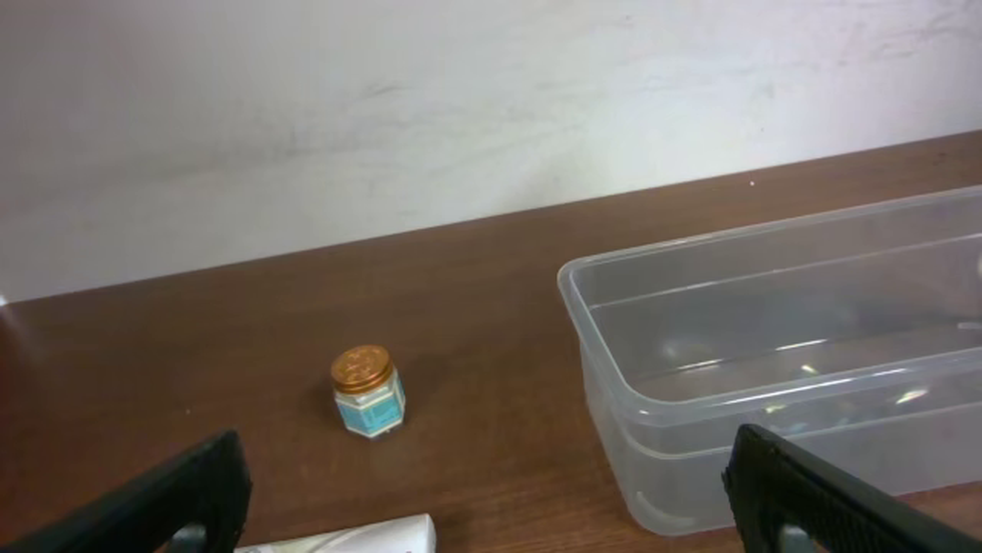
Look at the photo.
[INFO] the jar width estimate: 4.2 centimetres
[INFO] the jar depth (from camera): 31.5 centimetres
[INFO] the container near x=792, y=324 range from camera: 34.0 centimetres
